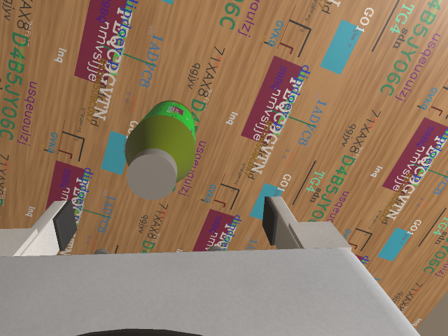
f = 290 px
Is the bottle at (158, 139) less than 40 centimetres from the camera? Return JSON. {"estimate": true}
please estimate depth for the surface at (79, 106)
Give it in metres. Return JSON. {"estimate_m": 0.311}
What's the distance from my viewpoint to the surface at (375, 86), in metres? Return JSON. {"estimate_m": 0.340}
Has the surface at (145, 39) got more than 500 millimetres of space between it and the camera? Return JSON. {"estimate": false}
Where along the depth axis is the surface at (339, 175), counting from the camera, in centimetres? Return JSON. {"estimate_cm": 37.3}
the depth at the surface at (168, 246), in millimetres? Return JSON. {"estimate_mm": 382}
